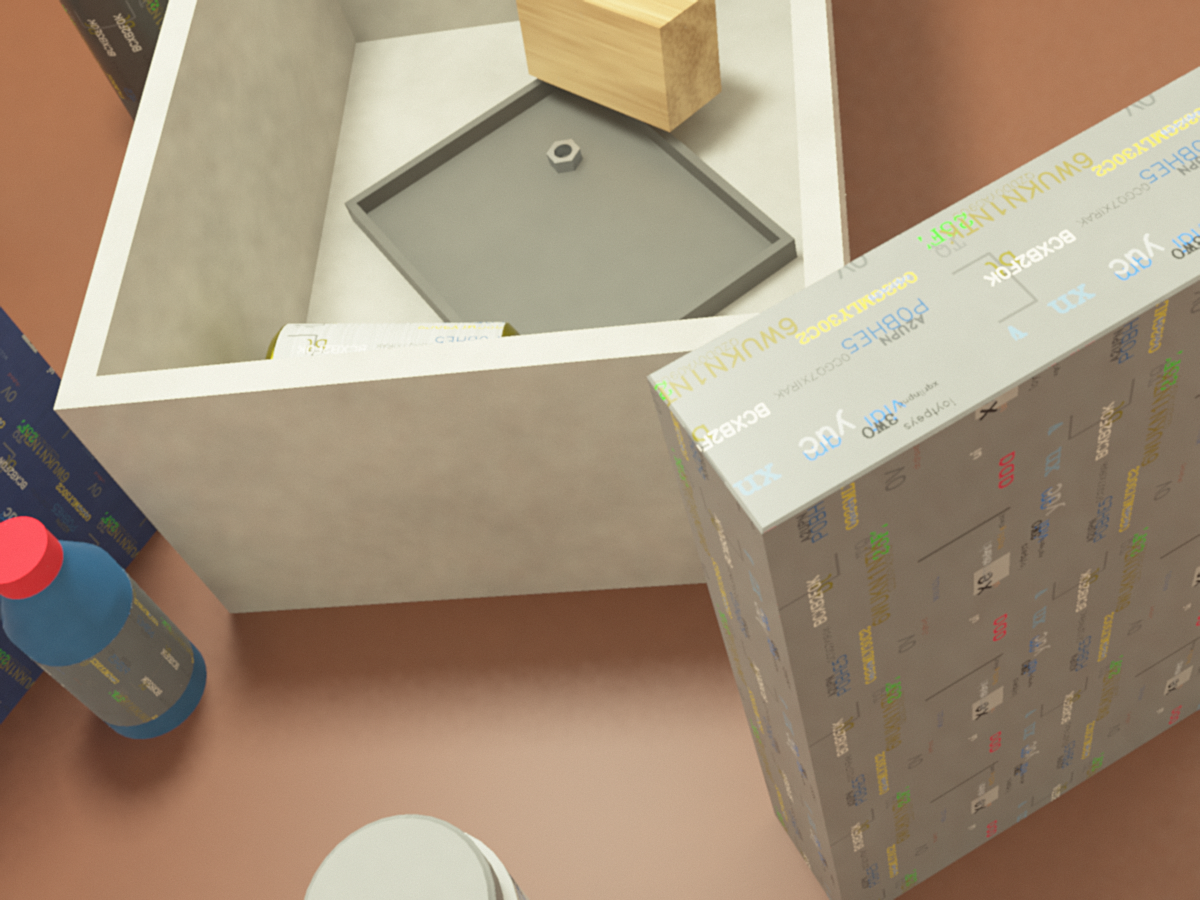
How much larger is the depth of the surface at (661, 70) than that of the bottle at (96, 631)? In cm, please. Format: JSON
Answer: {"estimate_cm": 15.2}
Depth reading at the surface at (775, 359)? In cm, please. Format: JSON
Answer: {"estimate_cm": 35.9}
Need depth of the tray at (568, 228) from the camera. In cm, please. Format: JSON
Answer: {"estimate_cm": 80.2}
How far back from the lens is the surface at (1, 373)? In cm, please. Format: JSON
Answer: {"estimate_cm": 63.5}
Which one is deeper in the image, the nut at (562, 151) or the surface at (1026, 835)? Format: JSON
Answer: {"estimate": "nut at (562, 151)"}
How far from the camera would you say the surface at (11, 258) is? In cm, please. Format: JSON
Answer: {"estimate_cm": 88.4}
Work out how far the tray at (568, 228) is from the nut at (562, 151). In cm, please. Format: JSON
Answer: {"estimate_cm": 5.4}
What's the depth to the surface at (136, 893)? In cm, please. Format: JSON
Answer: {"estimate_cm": 64.8}
